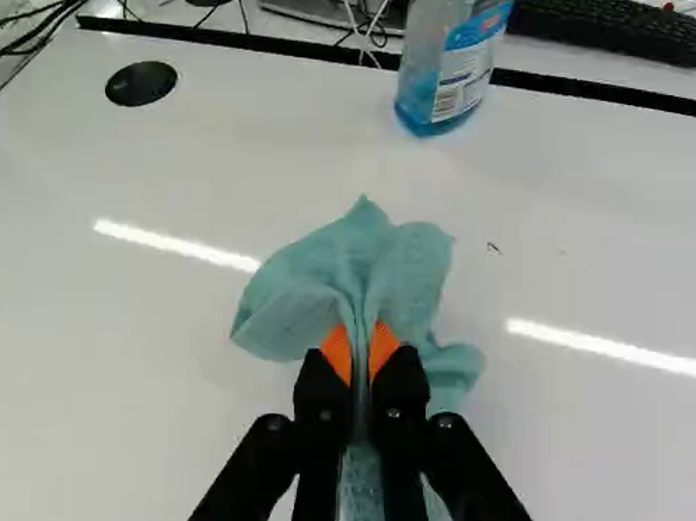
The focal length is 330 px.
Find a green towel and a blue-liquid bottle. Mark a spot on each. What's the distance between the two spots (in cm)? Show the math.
Green towel: at (362, 271), depth ≈ 16.4 cm
Blue-liquid bottle: at (461, 4), depth ≈ 27.8 cm
Difference in the image plane ≈ 24.3 cm
Depth difference = 27.8 - 16.4 = 11.4 cm
Distance = √(difference in the image plane² + depth difference²) = √(24.3² + 11.4²) = 26.8 cm
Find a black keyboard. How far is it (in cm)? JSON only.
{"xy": [548, 11], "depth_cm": 43.2}
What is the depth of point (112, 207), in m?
0.34
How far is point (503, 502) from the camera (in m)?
0.10
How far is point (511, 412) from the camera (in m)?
0.26
